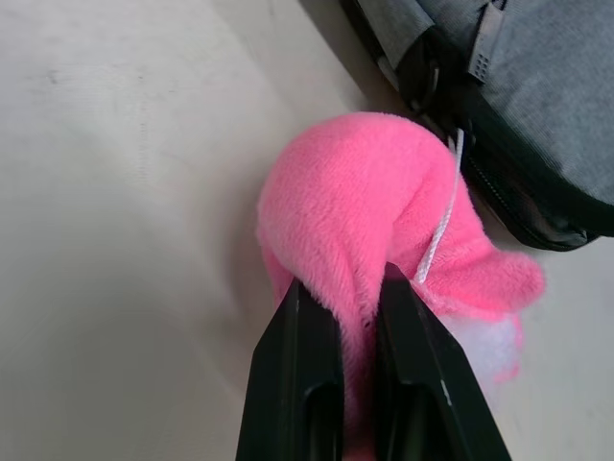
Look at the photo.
The distance from the camera to the surface at x=71, y=156 is 0.11 m.
The distance from the camera to the surface at x=318, y=343 is 0.06 m.
The distance from the camera to the surface at x=507, y=310 is 0.10 m.
The distance from the camera to the surface at x=88, y=219 is 0.11 m.
The distance from the camera to the surface at x=407, y=281 is 0.08 m.
The distance from the camera to the surface at x=95, y=142 is 0.11 m.
